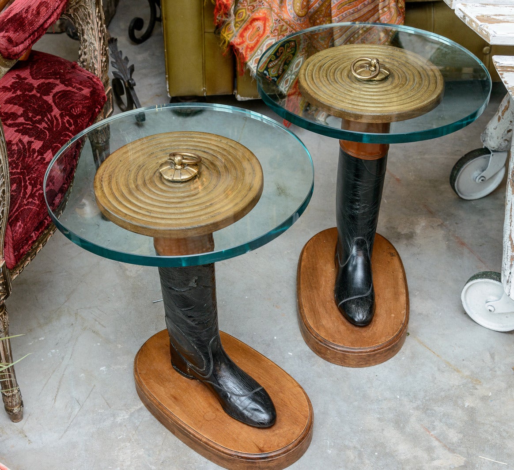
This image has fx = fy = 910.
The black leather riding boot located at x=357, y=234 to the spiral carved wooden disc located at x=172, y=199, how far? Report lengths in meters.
Approx. 0.61 m.

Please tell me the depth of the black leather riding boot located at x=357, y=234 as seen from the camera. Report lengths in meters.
Approx. 1.90 m.

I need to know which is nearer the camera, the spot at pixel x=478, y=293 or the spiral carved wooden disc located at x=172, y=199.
The spiral carved wooden disc located at x=172, y=199.

